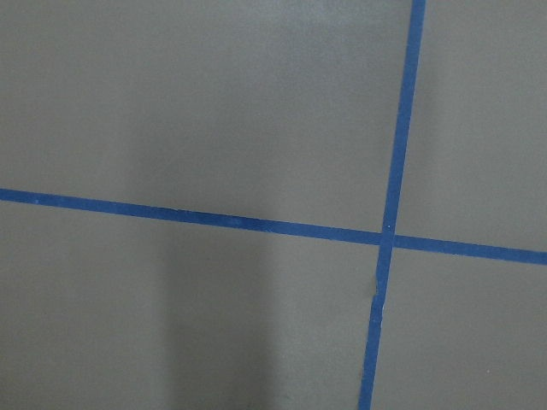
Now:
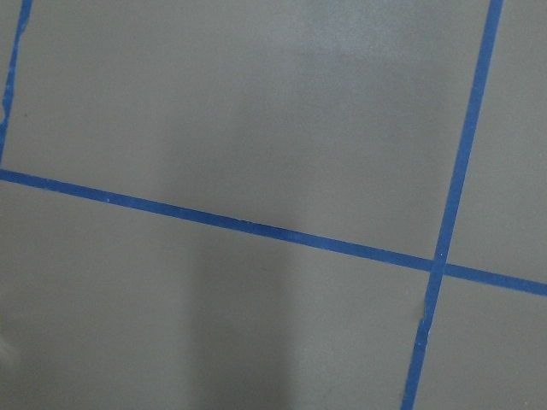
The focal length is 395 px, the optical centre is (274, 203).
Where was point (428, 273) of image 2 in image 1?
[378, 247]
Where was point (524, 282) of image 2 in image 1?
[476, 247]
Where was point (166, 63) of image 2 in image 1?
[83, 49]
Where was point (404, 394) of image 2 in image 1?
[363, 373]
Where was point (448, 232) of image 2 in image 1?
[394, 203]
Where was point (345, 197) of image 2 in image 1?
[285, 176]
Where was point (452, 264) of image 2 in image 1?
[399, 235]
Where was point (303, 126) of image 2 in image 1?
[235, 105]
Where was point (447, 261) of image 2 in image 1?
[395, 233]
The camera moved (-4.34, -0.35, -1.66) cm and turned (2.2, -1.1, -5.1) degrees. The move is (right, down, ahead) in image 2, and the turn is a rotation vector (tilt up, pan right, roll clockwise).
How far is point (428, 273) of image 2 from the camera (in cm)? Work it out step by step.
Same point in image 1: (378, 247)
Lens distortion: small
Without the rotation = (378, 247) rotated by (-2.2, 1.1, 5.1) degrees = (382, 272)
Parallax in x = 382 - 428 = -46 px
Pixels from centre = 382 - 274 = 108 px
Depth = (focal length · move right - pixels from centre · move ahead) / parallax = (395 · (-4.34) - 108 · (-1.66)) / (-46) = (-1714.3 - (-179.28)) / (-46) = -1535.02 / (-46) = 33.4 cm
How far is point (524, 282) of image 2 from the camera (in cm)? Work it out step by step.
Same point in image 1: (476, 247)
Lens distortion: small
Without the rotation = (476, 247) rotated by (-2.2, 1.1, 5.1) degrees = (481, 281)
Parallax in x = 481 - 524 = -43 px
Pixels from centre = 481 - 274 = 207 px
Depth = (focal length · move right - pixels from centre · move ahead) / parallax = (395 · (-4.34) - 207 · (-1.66)) / (-43) = (-1714.3 - (-343.62)) / (-43) = -1370.68 / (-43) = 31.9 cm
